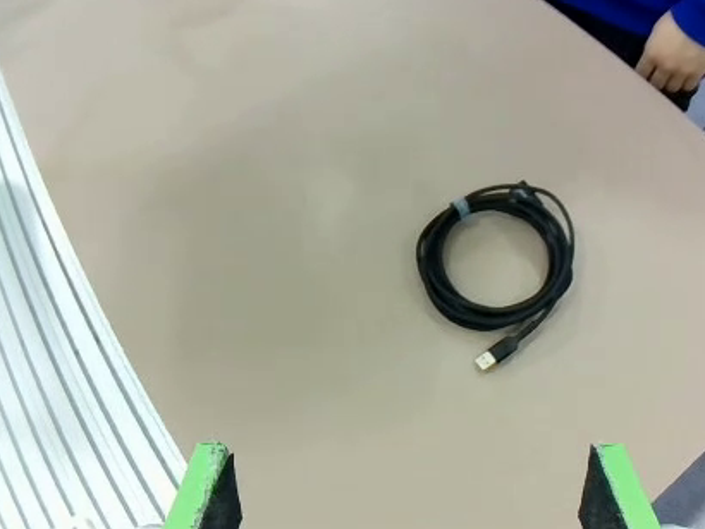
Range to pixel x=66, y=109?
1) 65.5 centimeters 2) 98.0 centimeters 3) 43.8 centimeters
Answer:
1
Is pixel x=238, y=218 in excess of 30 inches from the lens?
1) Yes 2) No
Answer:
2
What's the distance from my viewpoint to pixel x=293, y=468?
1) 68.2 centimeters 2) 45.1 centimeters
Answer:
2
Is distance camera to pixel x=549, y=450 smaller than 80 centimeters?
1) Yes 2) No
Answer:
1
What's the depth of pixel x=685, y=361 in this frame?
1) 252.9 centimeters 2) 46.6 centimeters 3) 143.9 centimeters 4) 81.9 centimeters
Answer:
2
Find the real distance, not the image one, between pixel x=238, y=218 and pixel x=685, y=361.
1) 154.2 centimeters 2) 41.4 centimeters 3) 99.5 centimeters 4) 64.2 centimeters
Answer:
2
